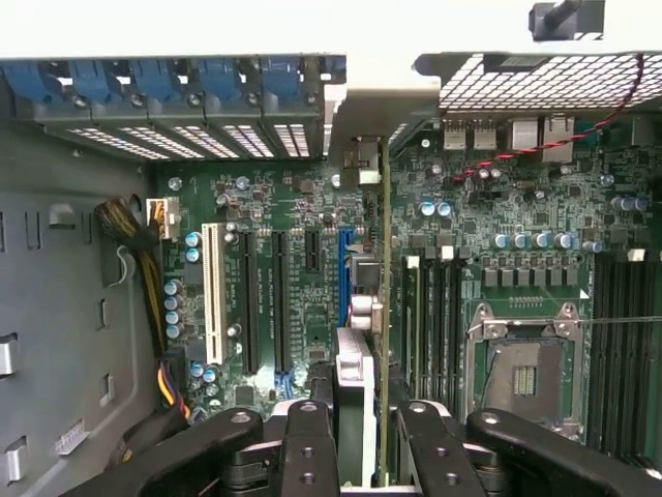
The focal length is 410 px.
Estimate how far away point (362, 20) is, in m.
0.100
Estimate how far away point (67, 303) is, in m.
0.171
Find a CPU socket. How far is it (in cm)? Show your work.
Position in the image: (522, 373)
Edge pixels: (465, 367), (581, 370)
Size in the image = √((581 − 465)² + (370 − 367)²) = 116 px
True size ≈ 7.6 cm
Distance from the camera = focal length × true size / size in the image = 410 × 7.6 / 116 = 26.9 cm
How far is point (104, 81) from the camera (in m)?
0.129
